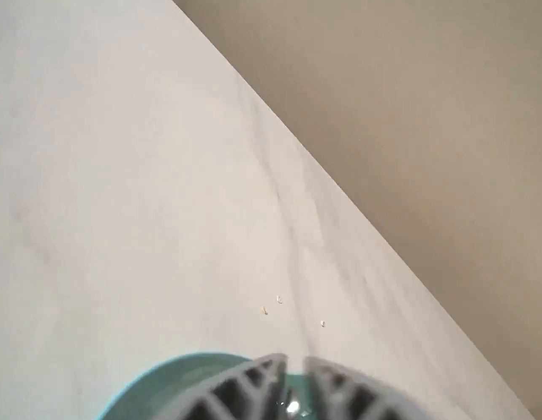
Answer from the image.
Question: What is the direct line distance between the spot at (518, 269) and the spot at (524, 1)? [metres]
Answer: 0.634

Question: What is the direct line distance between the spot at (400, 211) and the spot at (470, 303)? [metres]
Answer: 0.338

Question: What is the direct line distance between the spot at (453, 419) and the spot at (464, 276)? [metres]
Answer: 0.558

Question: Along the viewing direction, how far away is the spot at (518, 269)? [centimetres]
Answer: 99.1

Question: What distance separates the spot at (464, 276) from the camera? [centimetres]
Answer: 102.7

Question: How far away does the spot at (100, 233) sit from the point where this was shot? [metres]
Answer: 0.289

